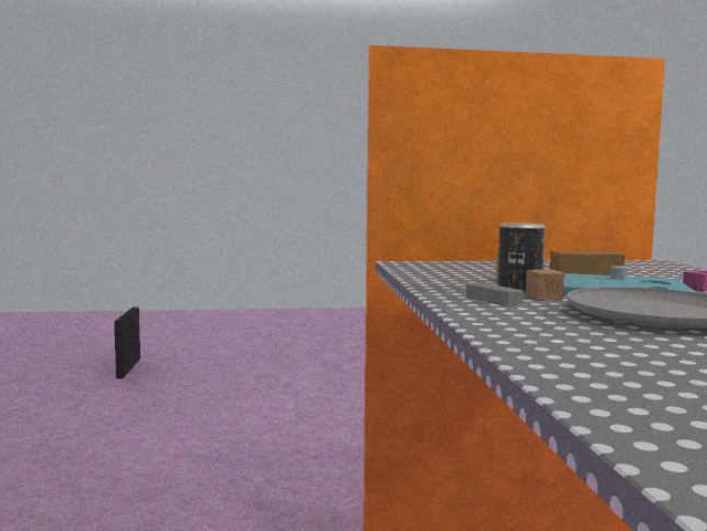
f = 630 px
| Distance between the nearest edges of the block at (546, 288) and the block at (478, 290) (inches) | 1.7 |
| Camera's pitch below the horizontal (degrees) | 7 |
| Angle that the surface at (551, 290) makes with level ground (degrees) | 90 |
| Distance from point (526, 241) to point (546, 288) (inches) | 3.7 |
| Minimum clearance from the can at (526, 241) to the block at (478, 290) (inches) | 2.4 |
